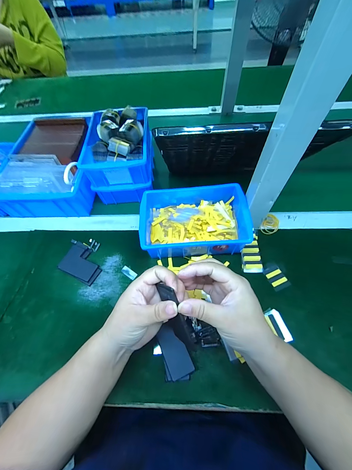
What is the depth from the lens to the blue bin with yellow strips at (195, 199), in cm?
40.2
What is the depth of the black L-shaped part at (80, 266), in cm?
39.2
